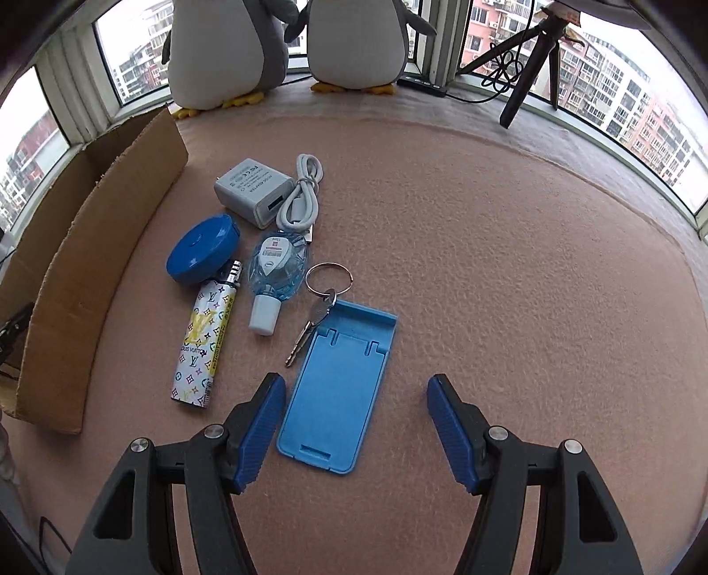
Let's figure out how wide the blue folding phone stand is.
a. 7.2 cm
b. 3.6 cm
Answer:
b. 3.6 cm
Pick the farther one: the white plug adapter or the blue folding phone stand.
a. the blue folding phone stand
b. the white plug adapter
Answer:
b. the white plug adapter
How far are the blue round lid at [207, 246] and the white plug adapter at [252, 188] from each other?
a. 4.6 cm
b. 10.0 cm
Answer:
a. 4.6 cm
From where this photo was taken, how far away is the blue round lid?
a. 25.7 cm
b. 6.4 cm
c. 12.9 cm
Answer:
c. 12.9 cm
